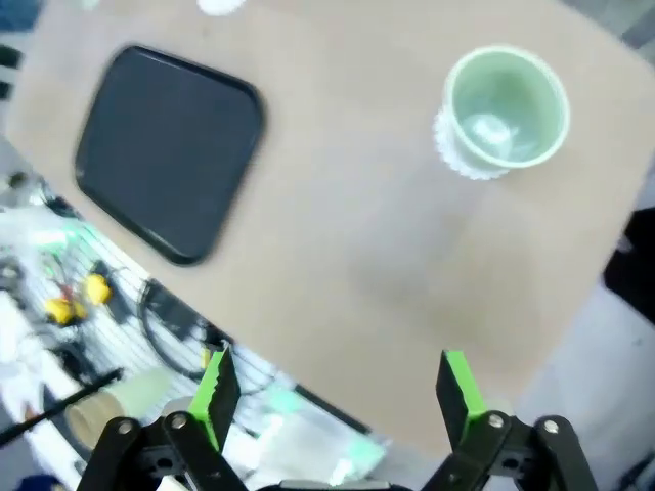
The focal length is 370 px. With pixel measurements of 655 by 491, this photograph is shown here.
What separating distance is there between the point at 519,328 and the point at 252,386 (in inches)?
19.53

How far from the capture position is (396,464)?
1.370 m

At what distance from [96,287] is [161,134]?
446 mm

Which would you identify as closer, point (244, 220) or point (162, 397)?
point (244, 220)

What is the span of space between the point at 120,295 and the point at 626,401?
1832mm

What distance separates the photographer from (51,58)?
546 millimetres

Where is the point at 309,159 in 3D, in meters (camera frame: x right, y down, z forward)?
(-0.023, -0.113, 0.425)

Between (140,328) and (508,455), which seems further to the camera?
(140,328)

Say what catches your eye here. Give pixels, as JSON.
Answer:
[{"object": "mint cup", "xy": [505, 106]}]

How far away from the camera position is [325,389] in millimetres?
464

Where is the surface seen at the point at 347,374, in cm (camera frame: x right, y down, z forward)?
(2.3, 15.1, 45.2)

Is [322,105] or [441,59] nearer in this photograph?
[441,59]

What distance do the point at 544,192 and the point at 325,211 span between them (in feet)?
0.824

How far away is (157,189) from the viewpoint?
19.46 inches

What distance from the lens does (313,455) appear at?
0.576 m

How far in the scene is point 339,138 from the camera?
41.2 centimetres

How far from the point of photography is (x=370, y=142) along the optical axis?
1.320 feet

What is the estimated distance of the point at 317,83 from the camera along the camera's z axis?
40.8 centimetres
